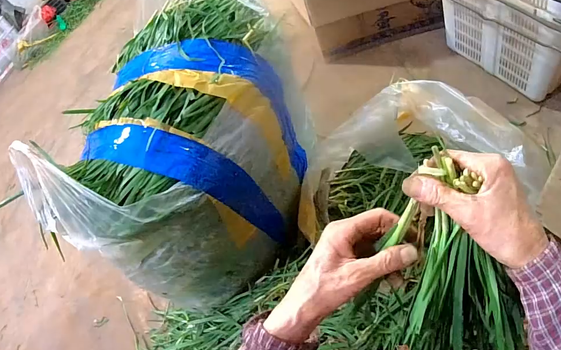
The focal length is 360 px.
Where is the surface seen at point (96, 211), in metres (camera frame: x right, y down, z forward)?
(-0.240, 0.037, 0.419)

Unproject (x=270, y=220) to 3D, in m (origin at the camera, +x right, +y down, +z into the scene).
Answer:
(-0.020, 0.086, 0.667)

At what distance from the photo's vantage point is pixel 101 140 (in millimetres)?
551

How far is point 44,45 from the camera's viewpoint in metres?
2.880

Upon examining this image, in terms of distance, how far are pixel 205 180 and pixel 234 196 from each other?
0.071 metres

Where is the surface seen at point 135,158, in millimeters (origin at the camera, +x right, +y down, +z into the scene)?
(-208, -30, 480)

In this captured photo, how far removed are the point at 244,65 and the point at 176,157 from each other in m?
0.183

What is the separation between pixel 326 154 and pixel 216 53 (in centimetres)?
33.6

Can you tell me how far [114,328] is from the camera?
96.5 centimetres

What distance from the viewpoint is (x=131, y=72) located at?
601 mm

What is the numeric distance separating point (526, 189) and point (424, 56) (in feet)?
2.472

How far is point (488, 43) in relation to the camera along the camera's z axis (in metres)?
0.875

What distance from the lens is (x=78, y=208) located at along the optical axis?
1.361 feet

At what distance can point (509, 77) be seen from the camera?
892 millimetres

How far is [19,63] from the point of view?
9.570ft

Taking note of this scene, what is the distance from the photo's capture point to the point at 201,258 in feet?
1.869

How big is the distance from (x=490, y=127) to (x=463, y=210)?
401 mm

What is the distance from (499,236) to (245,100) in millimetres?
399
